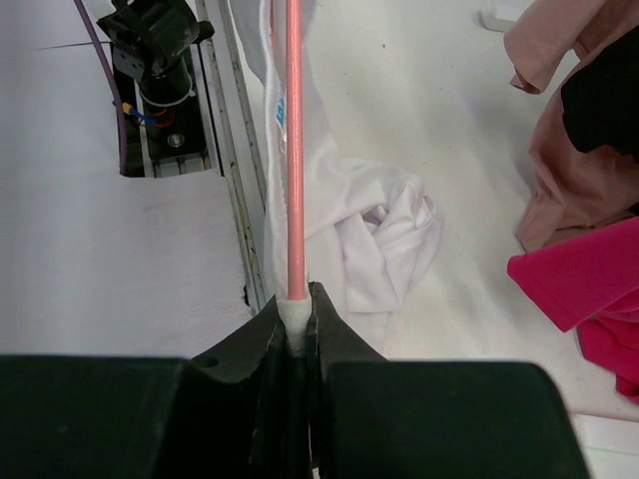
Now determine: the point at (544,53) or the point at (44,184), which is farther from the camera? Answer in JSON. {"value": "point at (44,184)"}
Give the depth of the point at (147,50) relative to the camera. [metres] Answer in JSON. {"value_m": 0.386}
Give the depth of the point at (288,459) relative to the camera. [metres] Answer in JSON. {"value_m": 0.084}
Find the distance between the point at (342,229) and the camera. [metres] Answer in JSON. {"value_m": 0.400}
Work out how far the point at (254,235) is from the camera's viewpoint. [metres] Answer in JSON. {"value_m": 0.454}
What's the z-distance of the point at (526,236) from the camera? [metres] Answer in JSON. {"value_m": 0.456}
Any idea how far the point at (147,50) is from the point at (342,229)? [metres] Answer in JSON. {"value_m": 0.265}
